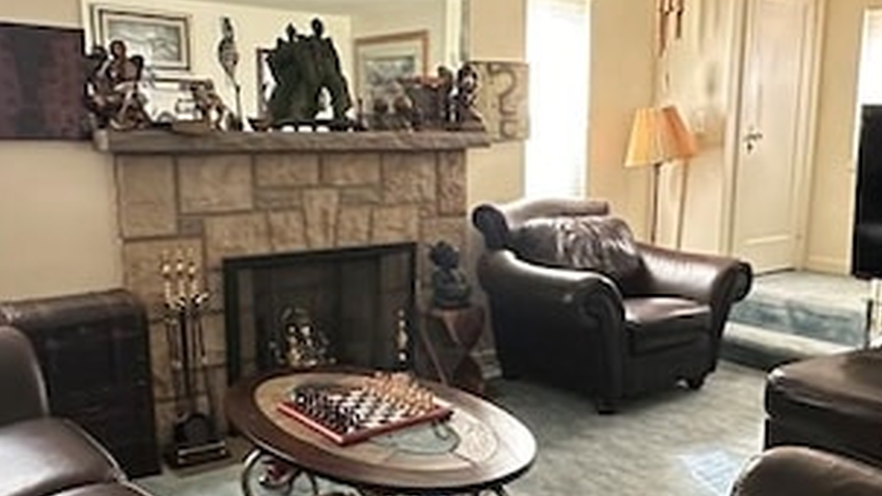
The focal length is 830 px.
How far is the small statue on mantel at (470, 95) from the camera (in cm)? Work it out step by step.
Edge pixels: (463, 62), (470, 129)
Physical size ≈ 35.1 cm
Apparent size = √((470 − 463)² + (129 − 62)²) = 67 px
Depth = focal length × physical size ÷ apparent size = 830 × 35.1 ÷ 67 = 434.8 cm
